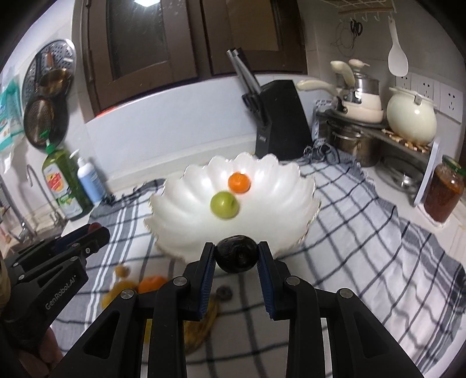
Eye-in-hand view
1. If the two objects were actually the same size, which would look smaller in the image, the green fruit at pixel x=224, y=203 or the small dark purple fruit at pixel x=235, y=253?
the green fruit
2. If a portrait-mode effect kept the foreground crisp and blurred the background, which of the small dark purple fruit at pixel x=235, y=253 or the green fruit at pixel x=224, y=203 would end up blurrier?
the green fruit
